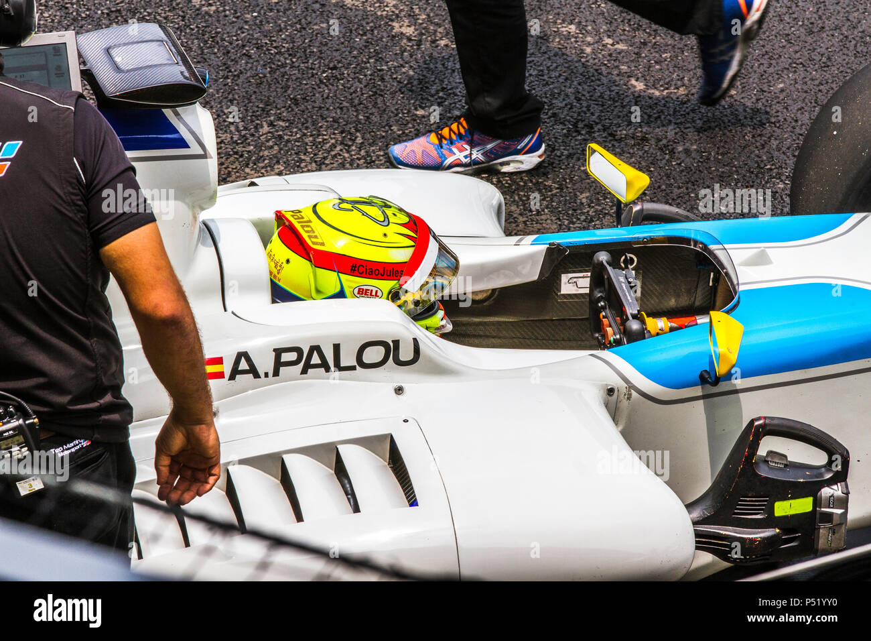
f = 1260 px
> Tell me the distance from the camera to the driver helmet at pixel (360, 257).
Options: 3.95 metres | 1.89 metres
1.89 metres
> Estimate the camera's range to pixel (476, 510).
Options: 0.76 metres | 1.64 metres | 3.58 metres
1.64 metres
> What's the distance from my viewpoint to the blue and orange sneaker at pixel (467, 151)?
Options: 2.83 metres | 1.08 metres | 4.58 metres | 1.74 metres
2.83 metres
